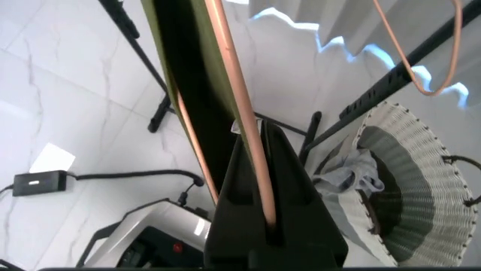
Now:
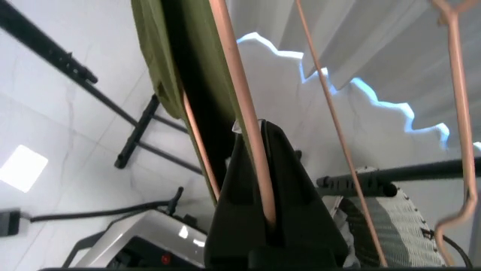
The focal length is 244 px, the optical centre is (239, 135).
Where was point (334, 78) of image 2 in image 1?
[349, 46]
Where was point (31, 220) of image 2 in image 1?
[77, 178]
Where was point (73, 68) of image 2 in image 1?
[121, 19]
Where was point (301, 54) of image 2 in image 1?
[317, 25]
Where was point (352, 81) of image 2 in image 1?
[367, 48]
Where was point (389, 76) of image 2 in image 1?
[404, 35]
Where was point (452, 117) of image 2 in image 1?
[469, 72]
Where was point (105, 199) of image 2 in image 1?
[140, 160]
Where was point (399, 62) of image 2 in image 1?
[413, 18]
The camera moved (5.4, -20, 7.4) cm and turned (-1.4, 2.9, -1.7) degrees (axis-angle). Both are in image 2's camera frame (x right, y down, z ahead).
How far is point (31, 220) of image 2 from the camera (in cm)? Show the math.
Same point in image 1: (77, 178)
Lens distortion: small
With the camera's turn undone = (77, 178) rotated by (1.4, -2.9, 1.7) degrees = (58, 168)
Shift in y = 168 − 220 = -52 px
Pixels from centre = 168 − 135 = 33 px
Depth = (focal length × move down − pixels from centre × move ahead) / shift = (244 × (-20) − 33 × 7.4) / (-52) = (-4880 − 244.2) / (-52) = -5124.2 / (-52) = 98.5 cm
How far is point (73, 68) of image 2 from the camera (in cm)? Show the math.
Same point in image 1: (121, 19)
Lens distortion: small
With the camera's turn undone = (121, 19) rotated by (1.4, -2.9, 1.7) degrees = (108, 5)
Shift in y = 5 − 68 = -63 px
Pixels from centre = 5 − 135 = -130 px
Depth = (focal length × move down − pixels from centre × move ahead) / shift = (244 × (-20) − (-130) × 7.4) / (-63) = (-4880 − (-962)) / (-63) = -3918 / (-63) = 62.2 cm
